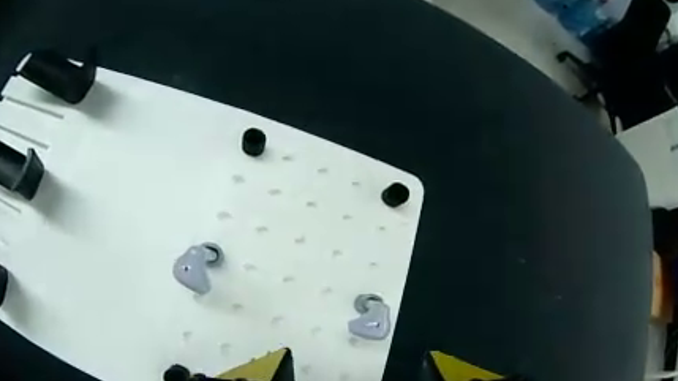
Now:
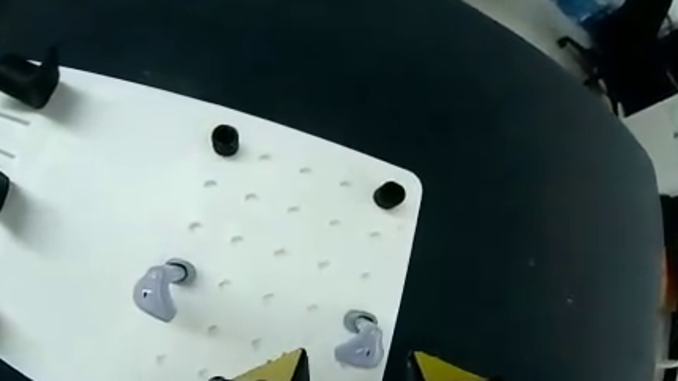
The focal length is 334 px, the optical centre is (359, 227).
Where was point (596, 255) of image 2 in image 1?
[585, 257]
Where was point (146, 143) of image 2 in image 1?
[180, 140]
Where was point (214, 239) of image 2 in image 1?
[240, 228]
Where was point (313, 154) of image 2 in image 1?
[329, 156]
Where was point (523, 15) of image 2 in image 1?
[524, 29]
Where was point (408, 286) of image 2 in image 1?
[410, 276]
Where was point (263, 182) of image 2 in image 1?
[285, 180]
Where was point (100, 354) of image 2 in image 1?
[128, 330]
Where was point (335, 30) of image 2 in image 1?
[348, 47]
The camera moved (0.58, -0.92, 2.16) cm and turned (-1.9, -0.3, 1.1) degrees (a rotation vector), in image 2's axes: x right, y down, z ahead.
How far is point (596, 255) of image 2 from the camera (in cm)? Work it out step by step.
Match in image 1: (585, 257)
Lens distortion: too large to triangulate
Depth ≈ 23.1 cm
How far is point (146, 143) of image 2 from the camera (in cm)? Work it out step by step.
Match in image 1: (180, 140)
Lens distortion: too large to triangulate
Depth ≈ 12.9 cm
